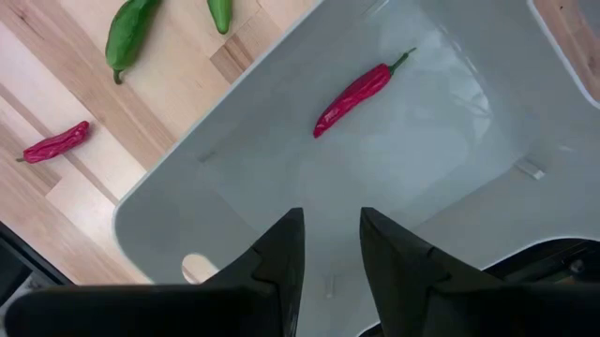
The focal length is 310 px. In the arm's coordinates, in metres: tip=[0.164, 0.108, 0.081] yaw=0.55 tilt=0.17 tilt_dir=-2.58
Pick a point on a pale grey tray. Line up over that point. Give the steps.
Pale grey tray: at (450, 178)
Where the gripper would land: (345, 154)
Offset right in the picture ≈ 0.063 m
Offset up in the picture ≈ -0.012 m
Picture right, in the arm's axes = (cos(yaw), sin(yaw)) = (cos(0.55), sin(0.55)) = (0.853, 0.523)
Picture up, in the arm's axes = (-sin(yaw), cos(yaw)) = (-0.523, 0.853)
Move = offset right × picture right + offset up × picture up = 0.063 × (0.853, 0.523) + (-0.012) × (-0.523, 0.853) = (0.060, 0.023) m
New position = tip + move = (0.164, 0.108) + (0.060, 0.023) = (0.224, 0.131) m
Length of the move = √(0.060² + 0.023²) = 0.064 m
Lined up before the move (within 0.02 m)? 0.064 ≥ 0.02, so no
